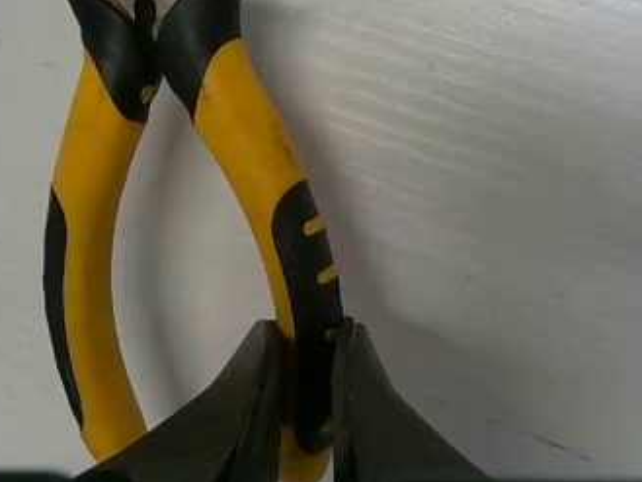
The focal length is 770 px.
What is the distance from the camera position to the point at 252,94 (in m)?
0.13

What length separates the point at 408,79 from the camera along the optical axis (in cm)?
15.2

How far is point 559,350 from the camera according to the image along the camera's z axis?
0.515ft

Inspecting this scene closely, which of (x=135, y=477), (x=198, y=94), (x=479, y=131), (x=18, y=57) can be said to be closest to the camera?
(x=135, y=477)

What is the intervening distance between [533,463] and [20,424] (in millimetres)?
132

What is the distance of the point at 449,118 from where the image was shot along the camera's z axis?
15.2cm

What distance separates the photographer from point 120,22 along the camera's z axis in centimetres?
13.2

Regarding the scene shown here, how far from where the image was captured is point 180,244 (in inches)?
6.94

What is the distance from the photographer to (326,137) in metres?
0.16

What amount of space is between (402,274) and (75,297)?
66 millimetres

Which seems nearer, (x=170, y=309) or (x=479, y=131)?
(x=479, y=131)

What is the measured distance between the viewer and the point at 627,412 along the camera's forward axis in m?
0.16

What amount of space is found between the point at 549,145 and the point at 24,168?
0.12 metres

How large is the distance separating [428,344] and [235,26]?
0.255ft

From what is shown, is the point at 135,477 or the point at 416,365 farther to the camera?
the point at 416,365

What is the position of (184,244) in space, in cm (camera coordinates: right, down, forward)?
(-3.1, 0.1, 17.6)

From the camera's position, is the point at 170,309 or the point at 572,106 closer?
the point at 572,106

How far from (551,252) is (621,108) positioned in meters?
0.03

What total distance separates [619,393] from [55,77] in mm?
141

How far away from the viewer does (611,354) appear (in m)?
0.15

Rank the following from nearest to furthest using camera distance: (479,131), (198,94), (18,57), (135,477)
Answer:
1. (135,477)
2. (198,94)
3. (479,131)
4. (18,57)

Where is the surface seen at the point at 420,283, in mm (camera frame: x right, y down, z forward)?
(21, 9, 162)

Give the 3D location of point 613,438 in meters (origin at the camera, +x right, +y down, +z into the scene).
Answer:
(0.062, 0.042, 0.158)
